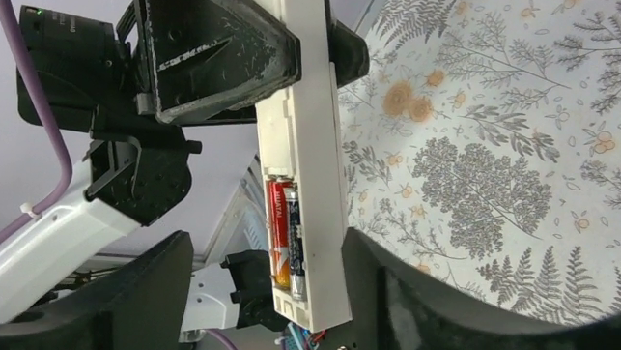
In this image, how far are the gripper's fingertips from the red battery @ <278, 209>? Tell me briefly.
The distance from the fingertips to the red battery @ <278, 209> is 0.019 m.
